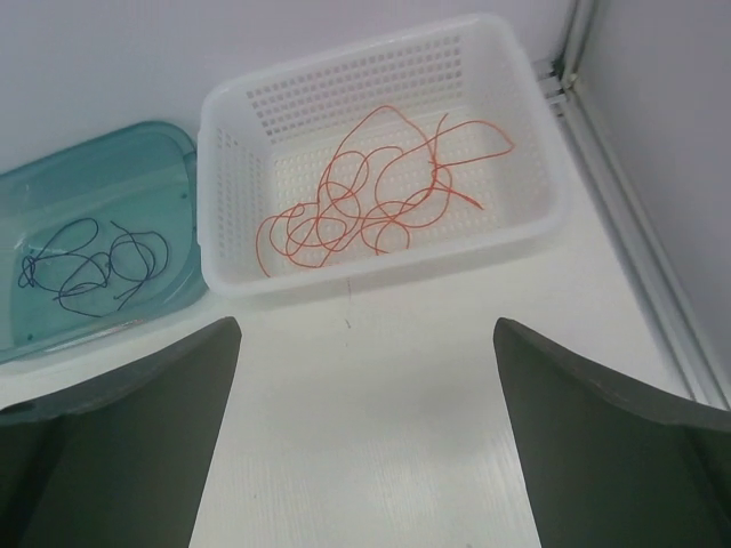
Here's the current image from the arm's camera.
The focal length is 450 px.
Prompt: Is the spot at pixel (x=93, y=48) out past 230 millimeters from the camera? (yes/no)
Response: Yes

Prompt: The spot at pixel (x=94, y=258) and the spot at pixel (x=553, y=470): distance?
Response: 648 millimeters

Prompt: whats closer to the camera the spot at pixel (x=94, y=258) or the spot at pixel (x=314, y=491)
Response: The spot at pixel (x=314, y=491)

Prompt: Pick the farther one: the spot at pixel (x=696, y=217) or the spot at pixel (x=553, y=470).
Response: The spot at pixel (x=696, y=217)

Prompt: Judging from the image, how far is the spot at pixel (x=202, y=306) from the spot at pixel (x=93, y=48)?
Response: 293 millimeters

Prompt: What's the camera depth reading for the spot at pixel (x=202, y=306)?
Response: 546 millimeters

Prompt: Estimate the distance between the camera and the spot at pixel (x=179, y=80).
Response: 512 millimeters

